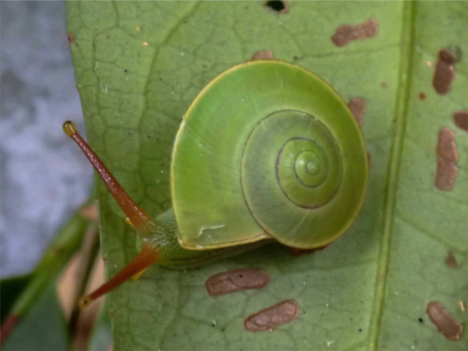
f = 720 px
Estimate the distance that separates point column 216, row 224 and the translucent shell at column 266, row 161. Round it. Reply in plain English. As the crow flies, point column 216, row 224 to the translucent shell at column 266, row 161 is 1 cm.
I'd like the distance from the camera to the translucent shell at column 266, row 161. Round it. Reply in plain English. Along the camera's viewing axis, the translucent shell at column 266, row 161 is 8 cm out.
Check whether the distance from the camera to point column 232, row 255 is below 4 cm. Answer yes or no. No
